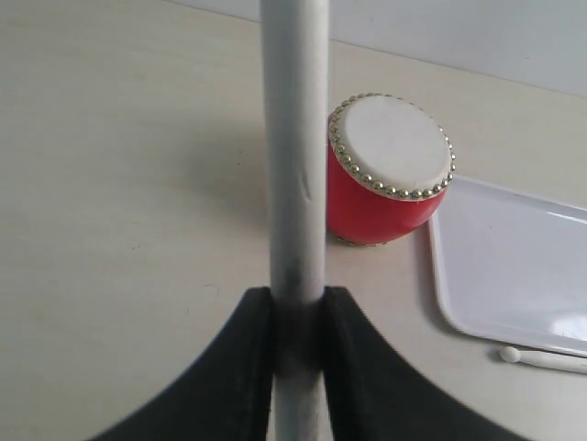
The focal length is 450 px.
<question>Of the drum at (390, 170) and the tray at (514, 270), which lies nearer to the camera?</question>
<answer>the drum</answer>
<question>Camera distance of the spot at (91, 312) in inches?</question>
<answer>14.3 inches</answer>
<question>The spot at (107, 203): less than 30 inches from camera? Yes or no?</question>
<answer>yes</answer>
<question>Please report the distance between the lens and the spot at (28, 76). (Unit: inches)</question>
<answer>18.5 inches</answer>
<question>How far does the camera sit from the spot at (271, 365) in inches?</question>
<answer>4.2 inches</answer>
<question>Depth estimate for the spot at (553, 277), please. (Unit: inches)</question>
<answer>19.9 inches</answer>
<question>From the camera, how far is the spot at (309, 142) in inches?</question>
<answer>3.6 inches</answer>
